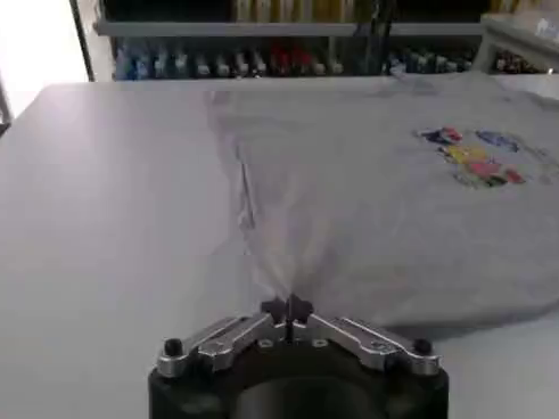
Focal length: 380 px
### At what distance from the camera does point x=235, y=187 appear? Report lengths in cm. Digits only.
38.9

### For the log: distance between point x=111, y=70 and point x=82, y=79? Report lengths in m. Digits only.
0.624

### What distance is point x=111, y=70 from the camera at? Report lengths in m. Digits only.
1.353

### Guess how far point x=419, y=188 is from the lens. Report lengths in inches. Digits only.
15.8

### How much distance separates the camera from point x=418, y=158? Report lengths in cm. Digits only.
45.7

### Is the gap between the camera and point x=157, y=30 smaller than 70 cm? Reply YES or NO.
NO

